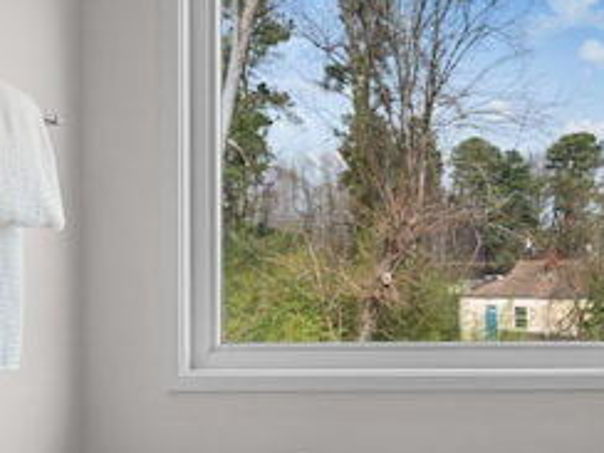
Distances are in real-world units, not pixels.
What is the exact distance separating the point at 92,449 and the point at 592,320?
4.32 ft

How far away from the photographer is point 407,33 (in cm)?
257

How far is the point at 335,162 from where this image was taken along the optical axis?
101 inches

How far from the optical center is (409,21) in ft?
8.43

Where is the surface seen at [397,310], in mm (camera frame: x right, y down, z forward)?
(253, 222, 2500)

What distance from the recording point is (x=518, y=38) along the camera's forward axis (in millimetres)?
2528

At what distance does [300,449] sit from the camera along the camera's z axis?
237cm

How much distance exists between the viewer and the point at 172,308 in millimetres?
2451

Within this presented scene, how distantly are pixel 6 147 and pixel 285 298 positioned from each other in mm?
983

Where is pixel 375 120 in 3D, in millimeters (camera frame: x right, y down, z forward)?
(199, -279, 2564)

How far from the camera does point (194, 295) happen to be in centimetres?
253

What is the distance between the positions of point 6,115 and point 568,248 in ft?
4.59

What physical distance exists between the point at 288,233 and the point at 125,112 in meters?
0.50

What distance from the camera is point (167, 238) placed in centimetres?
247

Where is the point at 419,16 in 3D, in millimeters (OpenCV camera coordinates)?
(317, -553, 2568)

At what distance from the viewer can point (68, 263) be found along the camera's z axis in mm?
2392

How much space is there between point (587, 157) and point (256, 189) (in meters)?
0.88

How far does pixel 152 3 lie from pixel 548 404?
1402 mm
